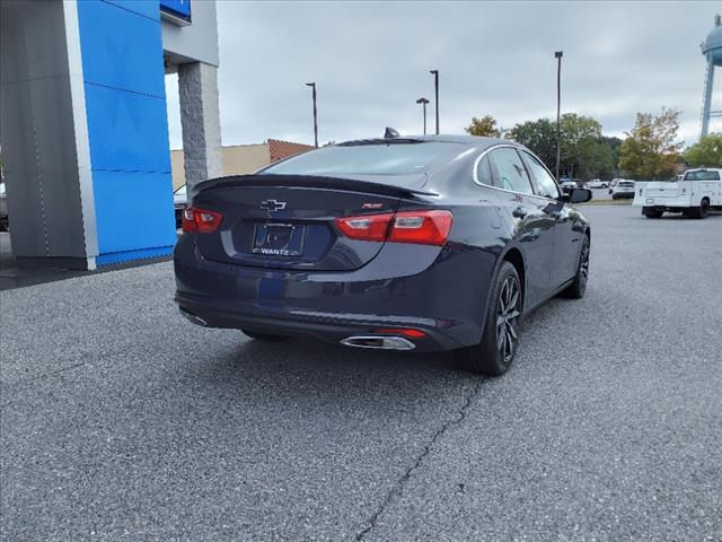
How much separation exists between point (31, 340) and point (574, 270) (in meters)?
4.92

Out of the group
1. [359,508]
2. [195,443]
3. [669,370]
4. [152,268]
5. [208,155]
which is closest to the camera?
[359,508]

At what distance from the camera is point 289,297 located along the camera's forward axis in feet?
10.1

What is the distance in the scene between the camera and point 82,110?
8594 mm

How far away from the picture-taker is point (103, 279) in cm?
784

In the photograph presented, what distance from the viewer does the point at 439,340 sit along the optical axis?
307cm

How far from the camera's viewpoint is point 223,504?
2.32m

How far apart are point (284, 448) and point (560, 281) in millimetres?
3284

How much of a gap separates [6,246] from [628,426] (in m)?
13.1

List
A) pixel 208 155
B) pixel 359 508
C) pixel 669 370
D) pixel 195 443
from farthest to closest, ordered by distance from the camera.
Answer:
pixel 208 155, pixel 669 370, pixel 195 443, pixel 359 508

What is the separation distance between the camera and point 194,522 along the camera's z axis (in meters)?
2.21

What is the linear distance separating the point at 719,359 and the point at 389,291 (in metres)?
2.60

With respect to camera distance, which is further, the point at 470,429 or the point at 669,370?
the point at 669,370

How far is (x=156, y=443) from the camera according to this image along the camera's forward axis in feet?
9.41

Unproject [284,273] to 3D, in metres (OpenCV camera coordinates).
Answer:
(-0.40, 0.01, 3.11)

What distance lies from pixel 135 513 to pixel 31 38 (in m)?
8.71

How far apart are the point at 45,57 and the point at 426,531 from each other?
9037 mm

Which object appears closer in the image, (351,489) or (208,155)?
(351,489)

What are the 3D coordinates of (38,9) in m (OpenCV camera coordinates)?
(-4.64, -3.77, 8.45)

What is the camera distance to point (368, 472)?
8.39ft

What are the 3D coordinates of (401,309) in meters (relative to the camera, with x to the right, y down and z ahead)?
(0.20, 0.20, 2.97)

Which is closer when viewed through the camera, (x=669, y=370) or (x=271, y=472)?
(x=271, y=472)

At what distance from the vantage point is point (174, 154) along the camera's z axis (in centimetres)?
4019
